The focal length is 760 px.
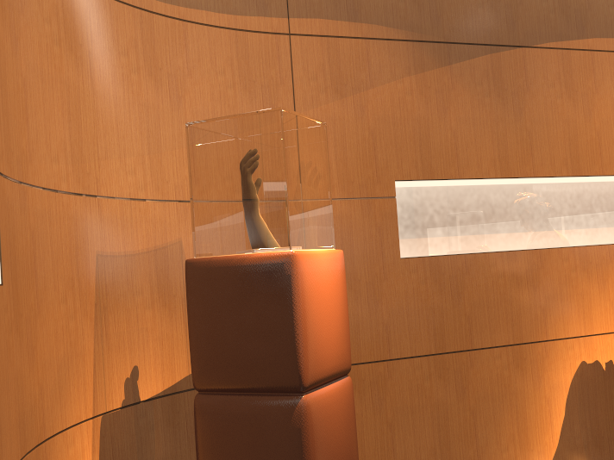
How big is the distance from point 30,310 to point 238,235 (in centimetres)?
75

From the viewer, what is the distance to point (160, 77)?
11.0ft

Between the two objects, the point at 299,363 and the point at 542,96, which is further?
the point at 542,96

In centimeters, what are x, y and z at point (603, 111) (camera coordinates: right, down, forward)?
(175, -70, 459)

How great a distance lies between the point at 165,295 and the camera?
326cm

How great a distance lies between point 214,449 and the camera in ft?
8.84

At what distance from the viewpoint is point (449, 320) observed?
407 centimetres

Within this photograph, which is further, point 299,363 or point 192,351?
point 192,351

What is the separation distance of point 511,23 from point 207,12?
5.94ft

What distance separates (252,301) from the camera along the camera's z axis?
8.65 feet

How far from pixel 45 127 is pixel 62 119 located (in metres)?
0.14

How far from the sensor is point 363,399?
384 cm

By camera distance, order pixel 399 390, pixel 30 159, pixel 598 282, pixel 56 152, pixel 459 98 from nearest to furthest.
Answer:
pixel 30 159 → pixel 56 152 → pixel 399 390 → pixel 459 98 → pixel 598 282

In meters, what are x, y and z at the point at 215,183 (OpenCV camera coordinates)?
(-0.33, -0.17, 2.76)

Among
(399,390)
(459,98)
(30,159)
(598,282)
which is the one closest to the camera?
(30,159)

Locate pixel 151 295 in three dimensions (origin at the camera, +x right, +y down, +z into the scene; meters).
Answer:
(-0.66, 0.28, 3.19)

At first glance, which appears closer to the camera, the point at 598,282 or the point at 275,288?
the point at 275,288

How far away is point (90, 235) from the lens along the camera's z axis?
2.88 metres

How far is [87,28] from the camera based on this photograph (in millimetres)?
2972

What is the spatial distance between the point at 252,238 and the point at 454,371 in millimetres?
1826

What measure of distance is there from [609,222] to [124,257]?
9.60 feet

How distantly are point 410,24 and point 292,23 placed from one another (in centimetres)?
68

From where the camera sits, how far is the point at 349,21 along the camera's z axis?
13.0ft
